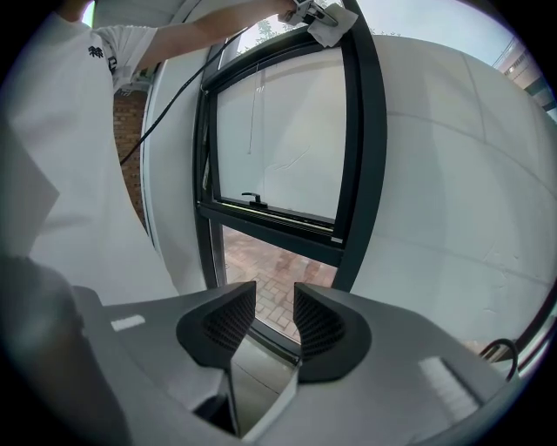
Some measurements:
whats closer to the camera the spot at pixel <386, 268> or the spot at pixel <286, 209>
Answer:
spot at pixel <386, 268>
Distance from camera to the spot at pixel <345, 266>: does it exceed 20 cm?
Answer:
yes
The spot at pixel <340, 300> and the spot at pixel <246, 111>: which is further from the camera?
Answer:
spot at pixel <246, 111>
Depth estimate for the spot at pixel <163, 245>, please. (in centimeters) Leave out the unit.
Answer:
63.3
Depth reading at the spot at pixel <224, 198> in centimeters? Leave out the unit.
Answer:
77.4
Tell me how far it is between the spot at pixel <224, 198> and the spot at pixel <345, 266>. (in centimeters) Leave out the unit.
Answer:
73.2
